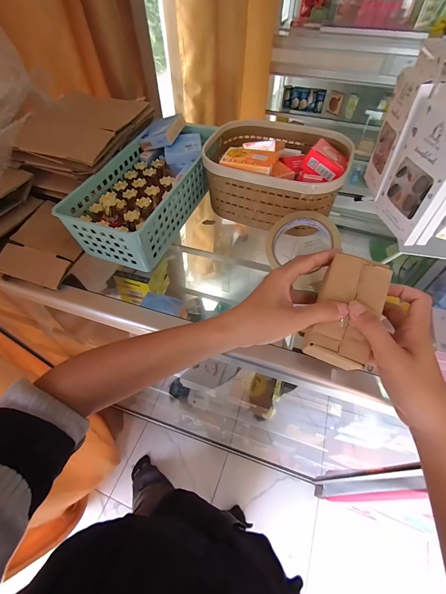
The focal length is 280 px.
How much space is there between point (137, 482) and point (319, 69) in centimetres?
202.5

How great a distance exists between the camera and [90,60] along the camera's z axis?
0.611m

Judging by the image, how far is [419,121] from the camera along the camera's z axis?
0.864ft

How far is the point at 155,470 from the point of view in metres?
1.121

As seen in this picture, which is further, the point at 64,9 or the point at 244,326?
the point at 64,9

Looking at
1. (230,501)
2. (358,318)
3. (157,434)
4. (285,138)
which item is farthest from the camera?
(157,434)

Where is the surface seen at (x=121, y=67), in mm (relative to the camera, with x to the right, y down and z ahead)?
(-214, -487, 582)

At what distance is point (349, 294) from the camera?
265mm

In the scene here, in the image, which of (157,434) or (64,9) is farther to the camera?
(157,434)

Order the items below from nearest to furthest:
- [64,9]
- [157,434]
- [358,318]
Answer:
[358,318], [64,9], [157,434]

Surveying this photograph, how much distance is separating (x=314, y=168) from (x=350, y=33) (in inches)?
53.23

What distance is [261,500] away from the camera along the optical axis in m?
1.070

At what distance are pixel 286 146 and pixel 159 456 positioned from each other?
1.257 metres

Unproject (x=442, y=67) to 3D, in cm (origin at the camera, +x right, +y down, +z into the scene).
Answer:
(19.9, -20.8, 24.9)

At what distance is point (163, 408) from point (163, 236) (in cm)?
103.1

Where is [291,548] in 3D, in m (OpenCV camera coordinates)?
(0.250, 0.919, 1.004)

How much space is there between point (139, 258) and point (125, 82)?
1.571 ft

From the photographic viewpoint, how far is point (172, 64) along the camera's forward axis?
0.865 m

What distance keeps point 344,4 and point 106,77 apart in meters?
1.466

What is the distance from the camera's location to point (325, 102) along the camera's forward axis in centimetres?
144.2

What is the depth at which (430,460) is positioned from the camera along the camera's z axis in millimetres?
223

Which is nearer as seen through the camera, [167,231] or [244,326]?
[244,326]

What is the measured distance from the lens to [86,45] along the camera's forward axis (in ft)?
1.943
